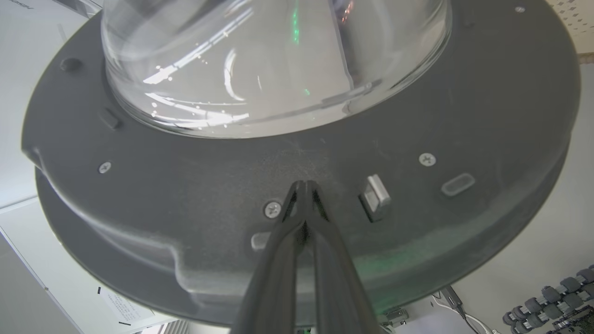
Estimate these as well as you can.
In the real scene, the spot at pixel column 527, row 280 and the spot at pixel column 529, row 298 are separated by 3 centimetres, point to point.
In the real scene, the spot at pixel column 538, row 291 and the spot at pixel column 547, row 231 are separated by 10 centimetres, point to point.
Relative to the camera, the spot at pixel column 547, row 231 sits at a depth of 33 centimetres.
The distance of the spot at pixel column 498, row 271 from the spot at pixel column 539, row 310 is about 9 centimetres.
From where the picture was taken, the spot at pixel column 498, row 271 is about 42 centimetres away.
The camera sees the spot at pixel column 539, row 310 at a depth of 32 centimetres.
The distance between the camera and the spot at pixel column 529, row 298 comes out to 35 centimetres.
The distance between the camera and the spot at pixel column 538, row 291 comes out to 34 centimetres.
